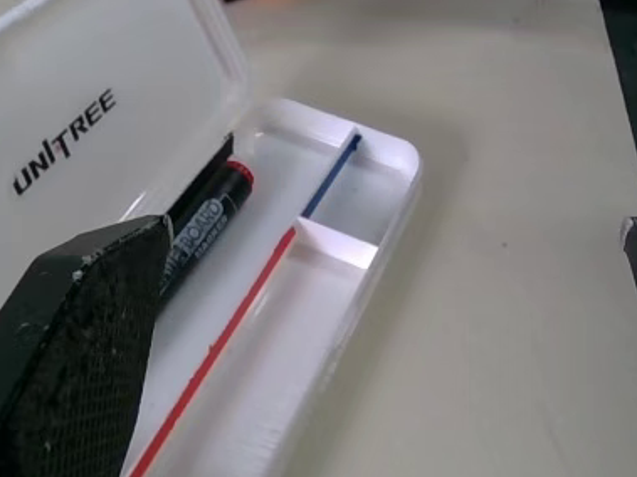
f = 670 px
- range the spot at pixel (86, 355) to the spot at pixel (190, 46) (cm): 22.8
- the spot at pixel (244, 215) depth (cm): 27.8
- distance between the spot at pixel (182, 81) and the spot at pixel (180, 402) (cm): 13.2
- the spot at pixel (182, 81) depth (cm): 27.7
